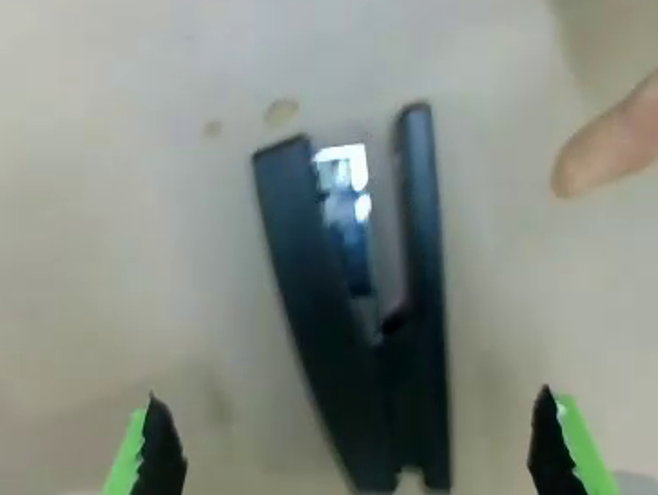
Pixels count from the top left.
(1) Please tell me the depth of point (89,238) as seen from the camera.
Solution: 21.2 cm
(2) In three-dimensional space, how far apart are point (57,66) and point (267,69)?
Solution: 7.2 cm
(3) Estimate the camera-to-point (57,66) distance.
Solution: 20.3 cm
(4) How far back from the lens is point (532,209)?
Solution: 21.8 cm
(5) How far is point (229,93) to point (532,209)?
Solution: 10.9 cm
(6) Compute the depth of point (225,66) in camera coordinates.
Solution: 20.6 cm
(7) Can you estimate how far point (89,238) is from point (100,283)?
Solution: 1.6 cm
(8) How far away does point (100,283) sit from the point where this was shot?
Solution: 21.4 cm
